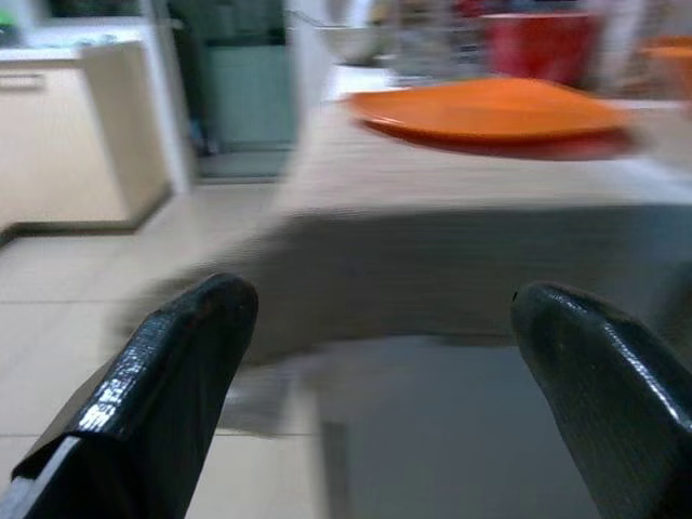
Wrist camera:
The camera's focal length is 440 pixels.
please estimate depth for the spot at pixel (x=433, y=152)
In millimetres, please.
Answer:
302 mm
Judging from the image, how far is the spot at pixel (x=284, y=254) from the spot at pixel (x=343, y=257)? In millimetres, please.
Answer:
31 mm
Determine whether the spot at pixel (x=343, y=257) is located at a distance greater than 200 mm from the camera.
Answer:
yes
